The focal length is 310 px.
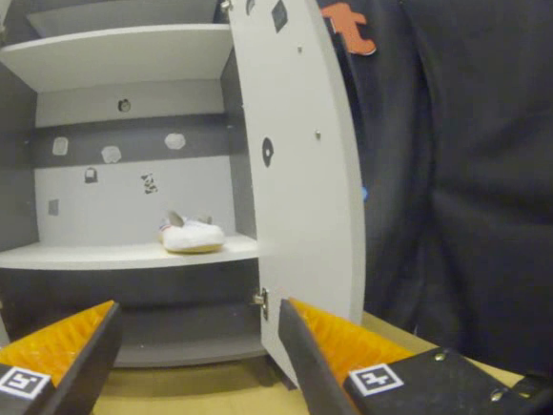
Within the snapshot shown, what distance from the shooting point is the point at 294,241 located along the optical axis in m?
0.355

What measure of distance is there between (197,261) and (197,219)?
30.1cm

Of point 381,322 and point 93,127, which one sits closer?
point 93,127

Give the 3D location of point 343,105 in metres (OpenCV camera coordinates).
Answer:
(0.062, -0.097, 0.249)

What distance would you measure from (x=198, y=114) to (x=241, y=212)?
0.310 m

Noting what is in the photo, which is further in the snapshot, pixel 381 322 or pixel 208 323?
pixel 381 322

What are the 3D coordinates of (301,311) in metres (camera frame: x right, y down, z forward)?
(0.015, 0.058, 0.143)

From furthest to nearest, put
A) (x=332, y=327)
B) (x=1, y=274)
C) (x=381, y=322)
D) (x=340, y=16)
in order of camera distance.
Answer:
(x=340, y=16)
(x=381, y=322)
(x=1, y=274)
(x=332, y=327)

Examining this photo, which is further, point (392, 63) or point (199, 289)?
point (392, 63)

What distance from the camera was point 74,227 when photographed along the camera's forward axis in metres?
0.625

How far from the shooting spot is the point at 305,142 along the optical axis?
30.4 cm

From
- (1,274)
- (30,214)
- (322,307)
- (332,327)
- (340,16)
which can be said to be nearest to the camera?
(332,327)

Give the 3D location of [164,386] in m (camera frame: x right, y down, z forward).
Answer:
(-0.187, 0.407, 0.475)

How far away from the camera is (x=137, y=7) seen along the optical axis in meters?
0.524

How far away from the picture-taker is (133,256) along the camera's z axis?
0.452 meters

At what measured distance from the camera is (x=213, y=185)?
0.747 meters

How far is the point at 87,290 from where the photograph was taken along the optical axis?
608 millimetres

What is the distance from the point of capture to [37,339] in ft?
0.279

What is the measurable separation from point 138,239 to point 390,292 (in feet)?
2.899

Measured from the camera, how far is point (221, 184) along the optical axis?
753 millimetres

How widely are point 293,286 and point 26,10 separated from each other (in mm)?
840

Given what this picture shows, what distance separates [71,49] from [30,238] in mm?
502

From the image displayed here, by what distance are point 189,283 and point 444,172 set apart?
93.7 cm
